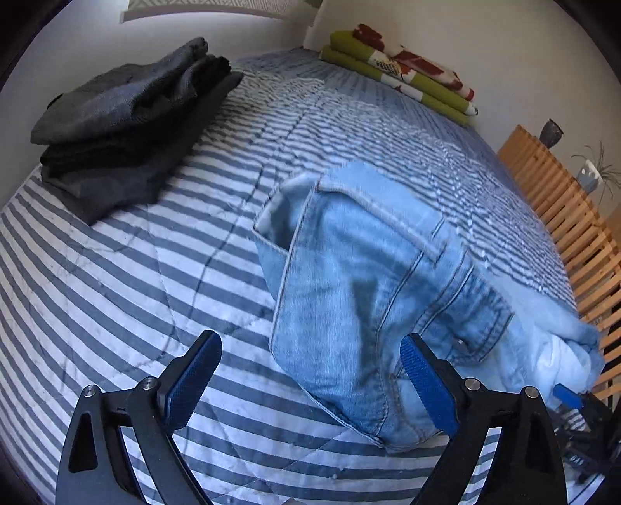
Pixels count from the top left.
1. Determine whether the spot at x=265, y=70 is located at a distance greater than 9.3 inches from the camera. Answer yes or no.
yes
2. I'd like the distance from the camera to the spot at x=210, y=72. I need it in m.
About 0.243 metres.
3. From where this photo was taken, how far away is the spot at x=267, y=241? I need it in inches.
Its depth is about 6.7 inches.
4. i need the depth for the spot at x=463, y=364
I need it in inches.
It's about 7.1 inches away.
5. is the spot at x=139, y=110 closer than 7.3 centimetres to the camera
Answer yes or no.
no
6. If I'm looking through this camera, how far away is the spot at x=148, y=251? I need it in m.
Somewhere near 0.174 metres.
